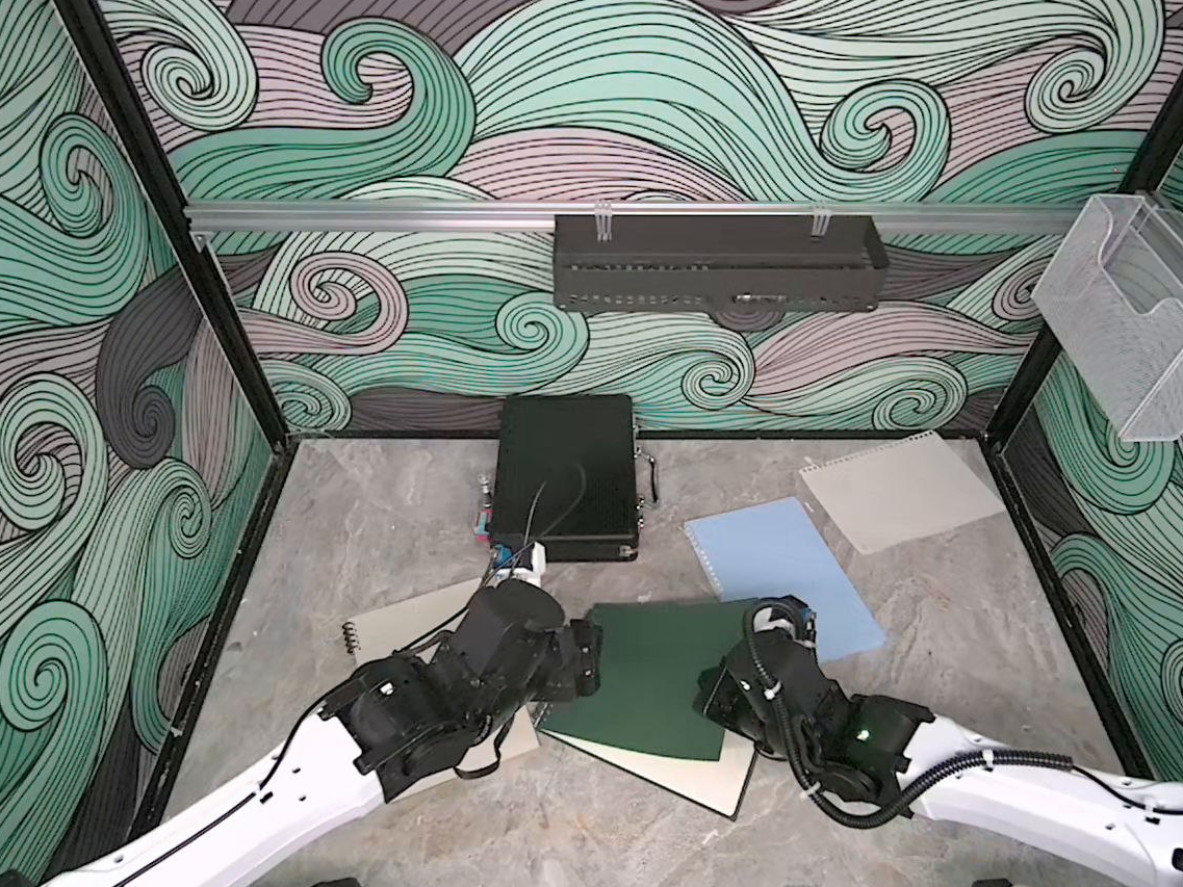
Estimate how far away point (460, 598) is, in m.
1.04
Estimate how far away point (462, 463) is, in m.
1.21
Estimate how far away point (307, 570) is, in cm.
107.3
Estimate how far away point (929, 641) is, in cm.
99.7
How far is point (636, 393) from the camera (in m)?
1.22
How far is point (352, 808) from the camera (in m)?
0.48
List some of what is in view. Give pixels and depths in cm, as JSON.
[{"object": "torn lined paper page", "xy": [908, 489], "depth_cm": 116.8}, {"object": "black hard case", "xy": [568, 465], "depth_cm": 114.1}]
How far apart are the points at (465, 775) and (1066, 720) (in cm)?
76.7
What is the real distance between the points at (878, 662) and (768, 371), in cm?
47.7
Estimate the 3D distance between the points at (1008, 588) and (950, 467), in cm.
23.7
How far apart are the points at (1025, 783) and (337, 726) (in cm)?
45.7
